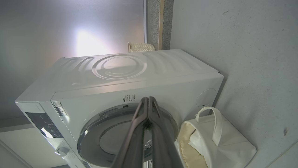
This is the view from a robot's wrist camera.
**Question:** The woven container @ (x=141, y=47) is how far from the camera?
**Answer:** 94.5cm

**Question:** Give me the range from the camera to point (x=143, y=22).
**Answer:** 110.8cm

**Question:** What's the camera's distance to point (x=83, y=14)?
**Answer:** 97.0cm

**Question:** Distance between the woven container @ (x=141, y=47) and point (x=62, y=14) please
**Answer:** 71.9cm

